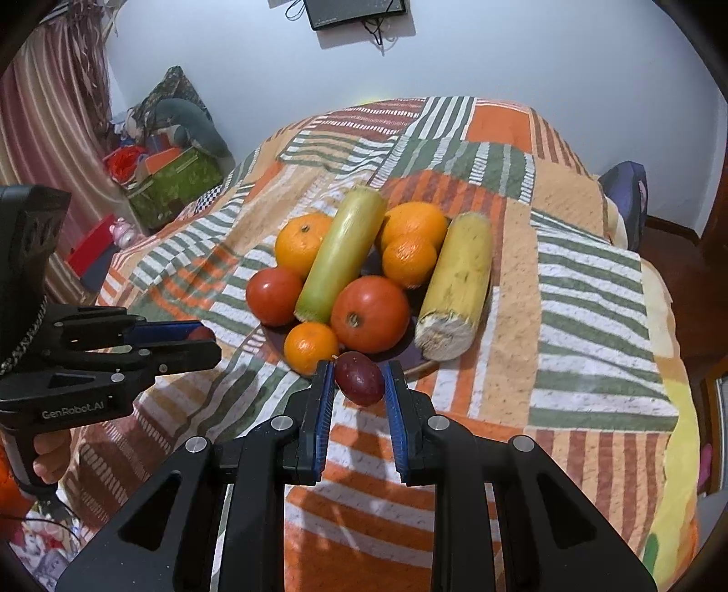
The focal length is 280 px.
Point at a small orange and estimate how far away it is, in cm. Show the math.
Position in the image: (309, 342)
Edges: (287, 363), (331, 329)
Size in pixels = sqrt((331 - 287)**2 + (363 - 329)**2) = 56 px
Physical size ~ 3.5 cm
Depth = focal length * physical size / size in pixels = 280 * 3.5 / 56 = 17.5 cm
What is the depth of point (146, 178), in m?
1.05
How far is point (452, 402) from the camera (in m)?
0.15
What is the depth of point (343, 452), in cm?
14.8
